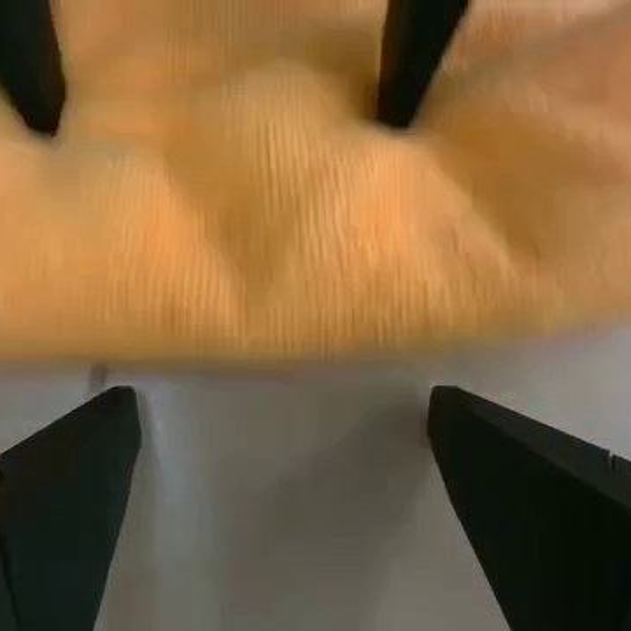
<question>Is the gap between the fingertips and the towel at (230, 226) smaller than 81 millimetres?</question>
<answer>yes</answer>
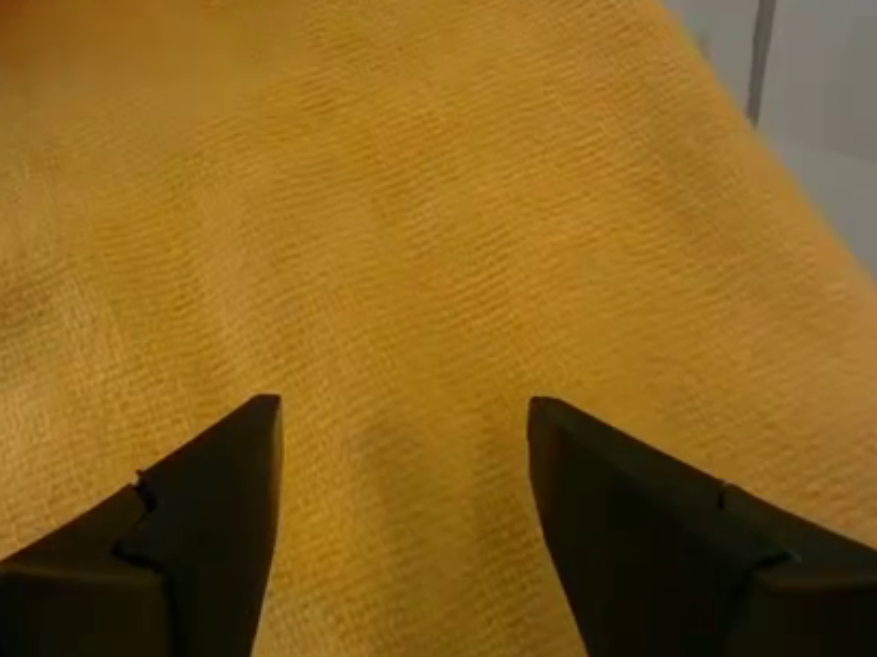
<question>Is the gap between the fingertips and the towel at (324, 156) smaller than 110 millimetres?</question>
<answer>yes</answer>
